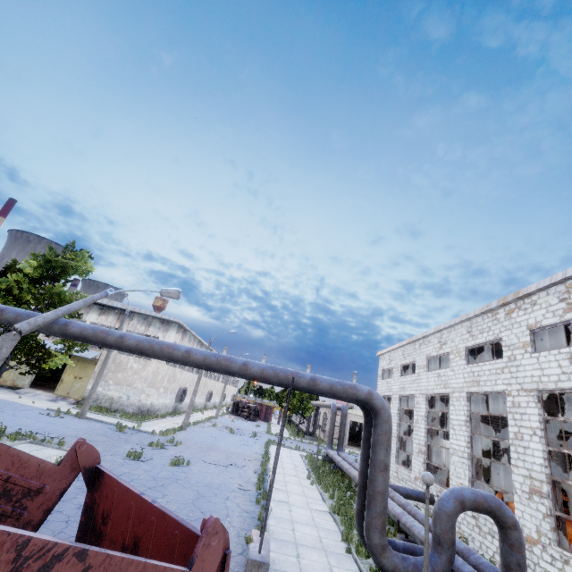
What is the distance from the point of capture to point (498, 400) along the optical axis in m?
29.5

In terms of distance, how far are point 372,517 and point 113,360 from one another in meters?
29.8

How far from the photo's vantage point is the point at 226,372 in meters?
9.09

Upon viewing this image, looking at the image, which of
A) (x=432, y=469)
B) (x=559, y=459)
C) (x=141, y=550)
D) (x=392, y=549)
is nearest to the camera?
(x=141, y=550)

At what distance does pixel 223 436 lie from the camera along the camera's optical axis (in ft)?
94.3

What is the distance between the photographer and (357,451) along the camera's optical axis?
138 feet

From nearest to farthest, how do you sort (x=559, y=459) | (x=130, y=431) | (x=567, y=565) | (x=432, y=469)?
(x=567, y=565) → (x=432, y=469) → (x=130, y=431) → (x=559, y=459)

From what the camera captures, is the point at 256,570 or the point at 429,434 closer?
the point at 256,570

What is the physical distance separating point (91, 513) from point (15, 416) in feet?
68.6

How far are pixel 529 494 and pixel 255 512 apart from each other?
10764 millimetres

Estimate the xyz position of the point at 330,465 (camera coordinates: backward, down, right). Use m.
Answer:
(-24.84, 15.57, 3.84)

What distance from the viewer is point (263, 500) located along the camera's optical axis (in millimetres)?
13359

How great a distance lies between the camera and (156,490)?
1180 cm

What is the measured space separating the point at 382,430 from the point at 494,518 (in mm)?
3726

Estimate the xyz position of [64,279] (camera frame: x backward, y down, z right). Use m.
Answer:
(-14.52, -0.34, -11.23)

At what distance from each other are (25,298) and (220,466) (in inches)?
577

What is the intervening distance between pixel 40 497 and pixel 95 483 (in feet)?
2.14

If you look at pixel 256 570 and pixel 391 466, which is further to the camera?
pixel 391 466

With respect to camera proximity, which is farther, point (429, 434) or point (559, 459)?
point (559, 459)

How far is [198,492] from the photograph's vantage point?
1253 centimetres

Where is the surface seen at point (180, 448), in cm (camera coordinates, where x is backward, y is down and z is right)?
(-1983, 1125, -734)

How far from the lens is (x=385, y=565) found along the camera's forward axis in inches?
291

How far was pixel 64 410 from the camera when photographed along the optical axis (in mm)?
23750
